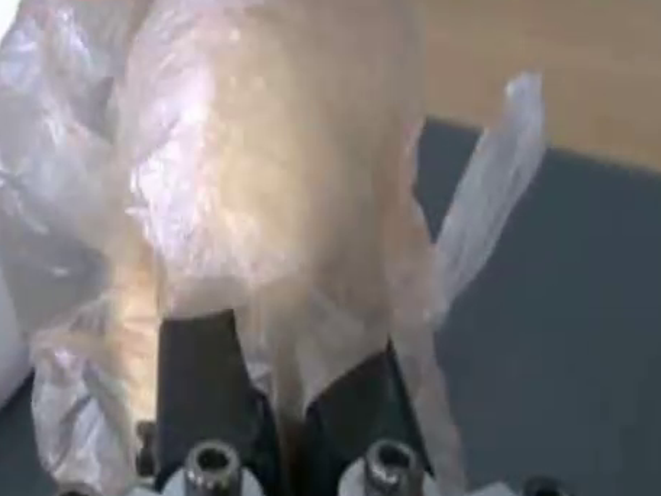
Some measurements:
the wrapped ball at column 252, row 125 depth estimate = 12 centimetres
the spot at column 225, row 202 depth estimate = 11 centimetres
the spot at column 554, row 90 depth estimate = 42 centimetres
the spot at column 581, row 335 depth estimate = 30 centimetres
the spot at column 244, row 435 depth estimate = 10 centimetres
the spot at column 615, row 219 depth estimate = 35 centimetres
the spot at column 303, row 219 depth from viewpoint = 12 centimetres
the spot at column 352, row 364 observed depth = 12 centimetres
